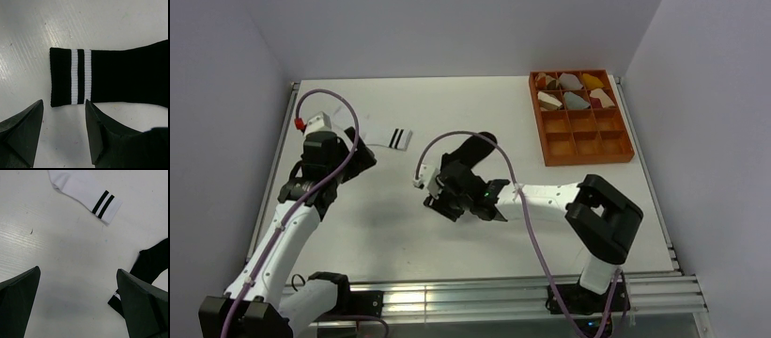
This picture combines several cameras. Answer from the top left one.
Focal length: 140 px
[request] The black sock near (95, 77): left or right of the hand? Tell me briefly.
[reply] The black sock near (95, 77) lies to the gripper's right.
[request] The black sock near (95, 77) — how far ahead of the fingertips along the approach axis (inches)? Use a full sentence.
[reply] Ignoring sideways offset, the black sock near (95, 77) is ahead of the fingertips along the tool axis by 2 in.
